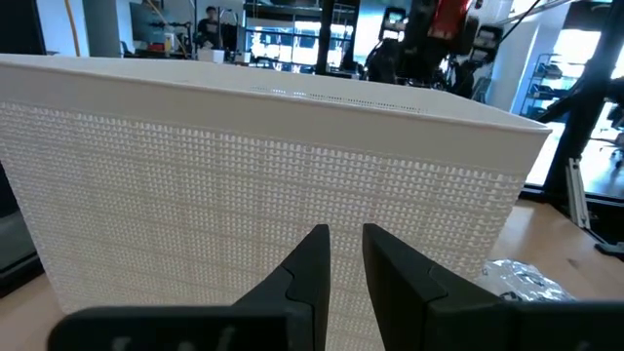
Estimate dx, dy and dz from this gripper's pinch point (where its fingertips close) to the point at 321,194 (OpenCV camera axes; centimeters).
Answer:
(-0.6, -0.9, 8.6)

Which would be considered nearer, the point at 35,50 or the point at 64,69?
the point at 64,69

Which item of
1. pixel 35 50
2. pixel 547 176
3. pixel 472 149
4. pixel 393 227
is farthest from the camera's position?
pixel 35 50

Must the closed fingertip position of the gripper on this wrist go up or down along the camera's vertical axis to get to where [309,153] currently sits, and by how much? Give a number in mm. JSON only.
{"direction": "up", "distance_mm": 34}

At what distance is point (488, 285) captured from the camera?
0.33 meters

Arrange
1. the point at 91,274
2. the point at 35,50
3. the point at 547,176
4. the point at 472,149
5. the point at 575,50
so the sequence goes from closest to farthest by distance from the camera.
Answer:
1. the point at 472,149
2. the point at 91,274
3. the point at 547,176
4. the point at 35,50
5. the point at 575,50

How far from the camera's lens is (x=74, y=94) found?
0.19 m

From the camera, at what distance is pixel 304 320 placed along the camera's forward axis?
49mm

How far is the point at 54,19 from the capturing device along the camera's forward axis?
3666 mm

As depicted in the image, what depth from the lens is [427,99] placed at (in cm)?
42.5

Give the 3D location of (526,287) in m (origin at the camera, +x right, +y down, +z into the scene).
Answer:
(0.231, 0.118, 0.340)

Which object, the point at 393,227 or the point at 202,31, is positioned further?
the point at 202,31

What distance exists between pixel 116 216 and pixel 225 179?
0.10 metres

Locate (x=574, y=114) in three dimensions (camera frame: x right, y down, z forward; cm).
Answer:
(55.0, -13.6, 65.9)

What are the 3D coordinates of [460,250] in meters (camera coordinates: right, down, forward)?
(0.092, 0.045, 0.198)

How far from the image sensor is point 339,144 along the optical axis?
17.9 centimetres

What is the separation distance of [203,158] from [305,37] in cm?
517.6

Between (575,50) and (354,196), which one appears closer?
(354,196)

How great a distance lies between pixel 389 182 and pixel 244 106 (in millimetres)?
94

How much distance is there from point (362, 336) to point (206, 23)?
16.964ft

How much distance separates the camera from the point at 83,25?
13.679 ft

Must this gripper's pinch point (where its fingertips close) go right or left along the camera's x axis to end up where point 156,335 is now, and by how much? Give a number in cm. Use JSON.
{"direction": "left", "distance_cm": 2.8}

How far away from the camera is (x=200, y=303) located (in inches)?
10.05

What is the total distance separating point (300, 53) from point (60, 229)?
201.33 inches

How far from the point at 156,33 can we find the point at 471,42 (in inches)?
190.24

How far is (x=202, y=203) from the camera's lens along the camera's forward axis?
0.21 meters

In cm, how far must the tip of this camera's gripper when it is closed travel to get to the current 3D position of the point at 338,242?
10.2
